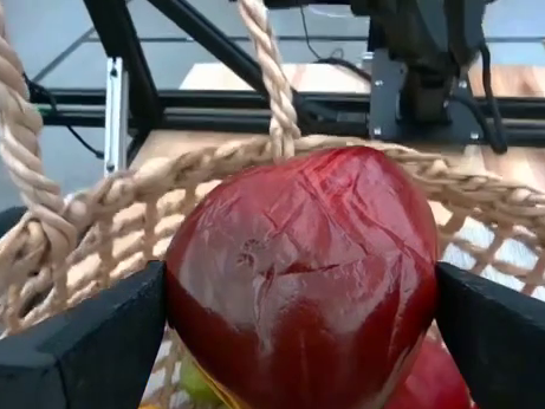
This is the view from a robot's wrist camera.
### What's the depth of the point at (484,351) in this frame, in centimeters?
8.2 cm

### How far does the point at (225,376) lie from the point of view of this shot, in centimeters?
8.8 cm

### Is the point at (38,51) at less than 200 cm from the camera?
no

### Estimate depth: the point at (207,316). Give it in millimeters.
89 mm

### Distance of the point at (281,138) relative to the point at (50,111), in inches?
20.0 in

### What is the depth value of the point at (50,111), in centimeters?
55.9 cm

